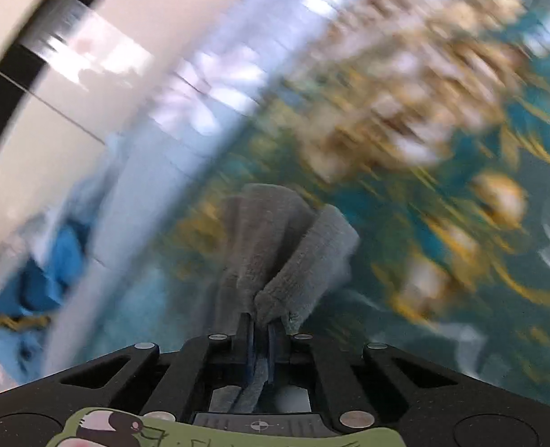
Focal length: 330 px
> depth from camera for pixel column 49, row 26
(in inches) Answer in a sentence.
I'd estimate 45.5 inches.
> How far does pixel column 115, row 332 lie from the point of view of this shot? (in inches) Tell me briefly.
Roughly 17.8 inches.
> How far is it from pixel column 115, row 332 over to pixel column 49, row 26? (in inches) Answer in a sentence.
That's roughly 62.4 inches.
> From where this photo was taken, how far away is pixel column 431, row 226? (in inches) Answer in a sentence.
Its depth is about 7.5 inches.
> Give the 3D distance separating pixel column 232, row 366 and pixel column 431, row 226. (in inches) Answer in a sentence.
They're about 6.1 inches apart.
